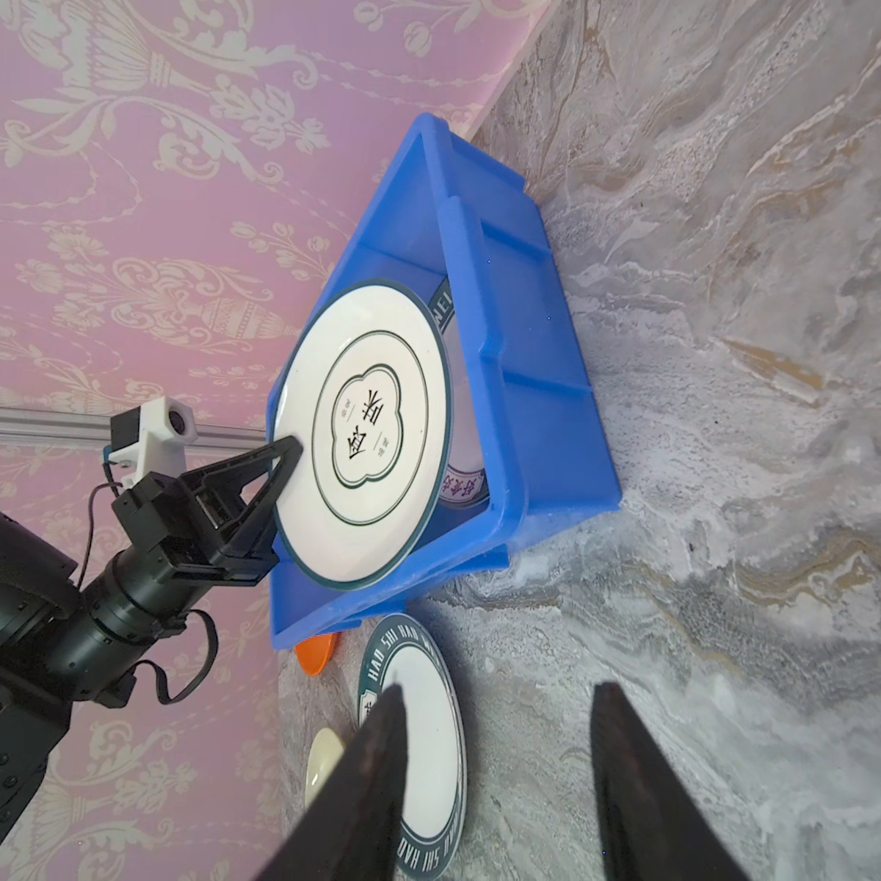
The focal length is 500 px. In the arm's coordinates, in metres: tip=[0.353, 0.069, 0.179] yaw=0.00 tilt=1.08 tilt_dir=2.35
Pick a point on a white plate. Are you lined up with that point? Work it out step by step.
White plate: at (363, 405)
Where the gripper would land, going straight down: (829, 624)
Offset right in the picture ≈ -0.218 m
Offset up in the picture ≈ 0.113 m
Picture right, in the arm's axes = (cos(yaw), sin(yaw)) = (cos(0.00), sin(0.00)) = (1.000, 0.000)
Picture up, in the arm's axes = (-sin(yaw), cos(yaw)) = (0.000, 1.000)
Move = offset right × picture right + offset up × picture up = -0.218 × (1.000, 0.000) + 0.113 × (0.000, 1.000) = (-0.218, 0.113) m
Target = tip + move = (0.353, 0.069) + (-0.218, 0.113) = (0.135, 0.182) m
Distance to move = √((-0.218)² + 0.113²) = 0.246 m
Lined up (within 0.02 m)? 0.246 ≥ 0.02, so no
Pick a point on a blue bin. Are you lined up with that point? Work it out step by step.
Blue bin: at (451, 218)
Where the gripper would land, going straight down: (829, 624)
Offset right in the picture ≈ -0.114 m
Offset up in the picture ≈ 0.185 m
Picture right, in the arm's axes = (cos(yaw), sin(yaw)) = (cos(0.00), sin(0.00)) = (1.000, 0.000)
Picture up, in the arm's axes = (-sin(yaw), cos(yaw)) = (0.000, 1.000)
Move = offset right × picture right + offset up × picture up = -0.114 × (1.000, 0.000) + 0.185 × (0.000, 1.000) = (-0.114, 0.185) m
Target = tip + move = (0.353, 0.069) + (-0.114, 0.185) = (0.239, 0.254) m
Distance to move = √((-0.114)² + 0.185²) = 0.217 m
Lined up (within 0.02 m)? 0.217 ≥ 0.02, so no
